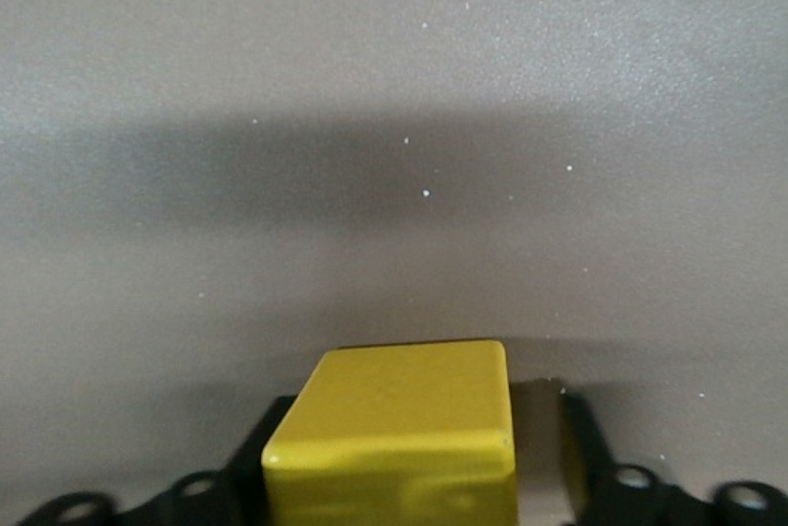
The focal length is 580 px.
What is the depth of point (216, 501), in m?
0.108
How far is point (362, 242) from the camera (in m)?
0.155
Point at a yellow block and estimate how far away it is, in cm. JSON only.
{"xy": [392, 469], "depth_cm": 11.4}
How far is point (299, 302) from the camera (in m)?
0.158
